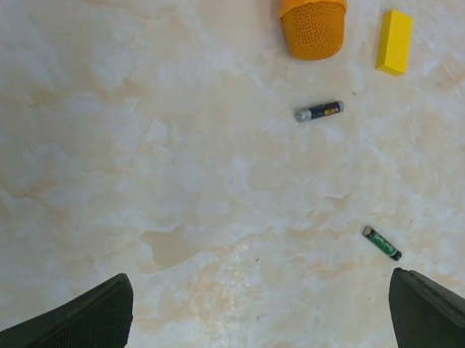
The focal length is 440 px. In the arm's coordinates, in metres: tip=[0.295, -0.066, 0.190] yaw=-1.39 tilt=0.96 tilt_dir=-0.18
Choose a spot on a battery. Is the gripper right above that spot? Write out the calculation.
Battery: pixel (321, 111)
Where the gripper would land: (155, 254)
Error right in the picture ≈ 0.128 m
Error up in the picture ≈ 0.112 m
Picture right, in the arm's axes = (cos(yaw), sin(yaw)) = (cos(-1.39), sin(-1.39)) = (0.180, -0.984)
Picture up, in the arm's axes = (-sin(yaw), cos(yaw)) = (0.984, 0.180)
Move = error right × picture right + error up × picture up = 0.128 × (0.180, -0.984) + 0.112 × (0.984, 0.180) = (0.133, -0.106) m
Goal = tip + move = (0.295, -0.066) + (0.133, -0.106) = (0.428, -0.172) m
Distance to move = √(0.133² + (-0.106)²) = 0.170 m
Lined up (within 0.02 m)? 0.170 ≥ 0.02, so no
